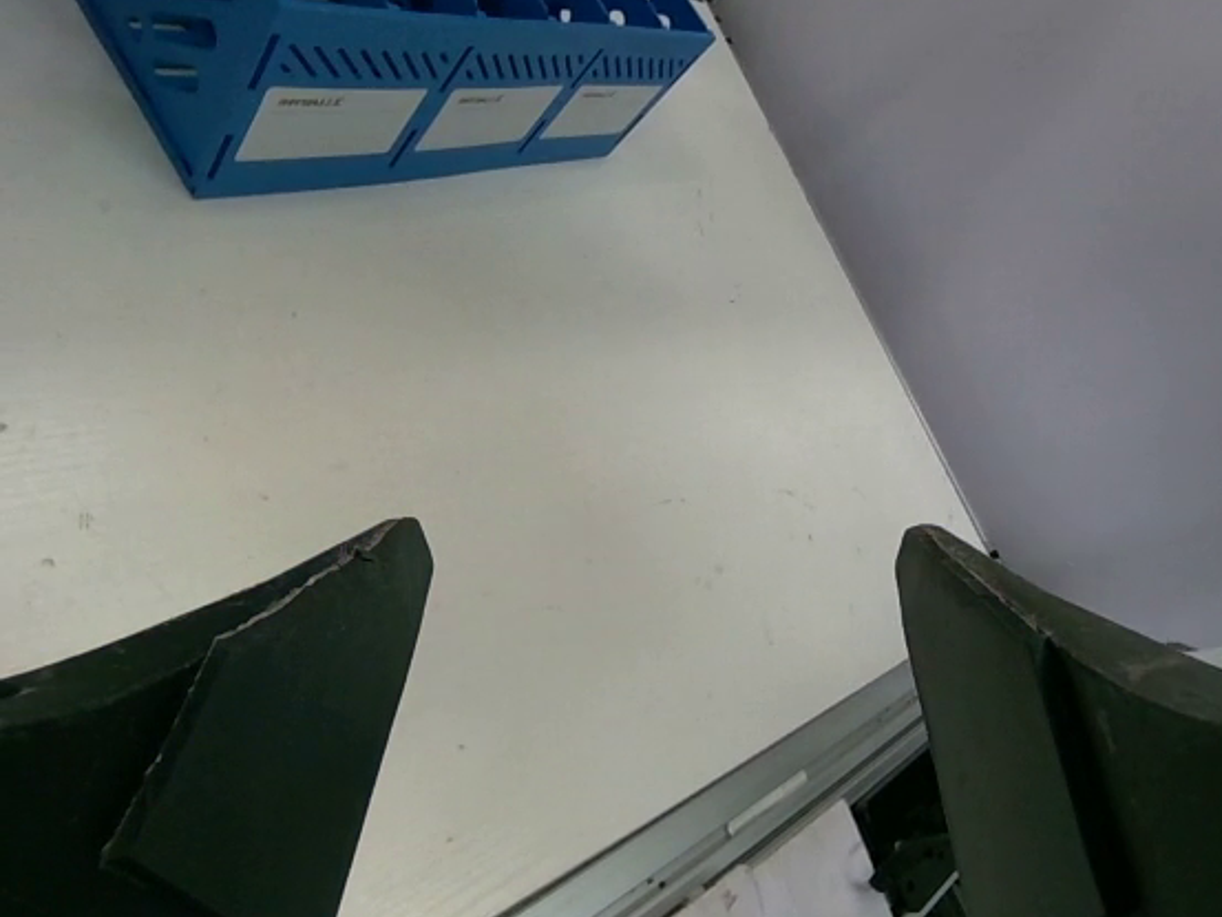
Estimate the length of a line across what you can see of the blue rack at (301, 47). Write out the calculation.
Real span ≈ 33.3 cm
Opposite edges: (109, 50), (701, 50)
Span in pixels = 701 − 109 = 592 px
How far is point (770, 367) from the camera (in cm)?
67.3
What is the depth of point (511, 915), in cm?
36.8
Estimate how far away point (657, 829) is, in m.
0.434
